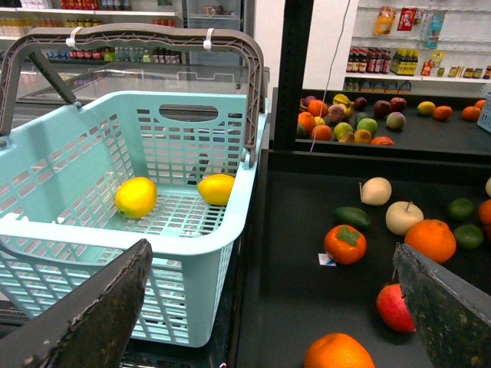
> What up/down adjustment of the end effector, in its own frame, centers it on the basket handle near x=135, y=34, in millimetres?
50 millimetres up.
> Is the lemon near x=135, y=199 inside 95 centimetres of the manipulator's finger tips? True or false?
True.
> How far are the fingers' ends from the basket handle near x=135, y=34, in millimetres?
298 millimetres.
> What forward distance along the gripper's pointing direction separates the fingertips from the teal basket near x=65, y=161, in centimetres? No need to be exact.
30 centimetres.
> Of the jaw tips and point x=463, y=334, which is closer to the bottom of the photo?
Point x=463, y=334.
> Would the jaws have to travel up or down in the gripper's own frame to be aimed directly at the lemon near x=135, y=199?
Down.
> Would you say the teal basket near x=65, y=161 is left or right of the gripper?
Left.
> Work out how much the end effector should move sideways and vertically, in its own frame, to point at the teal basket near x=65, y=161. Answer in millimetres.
252 millimetres left, then 106 millimetres down.
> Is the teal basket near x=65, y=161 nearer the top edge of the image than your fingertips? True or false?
True.
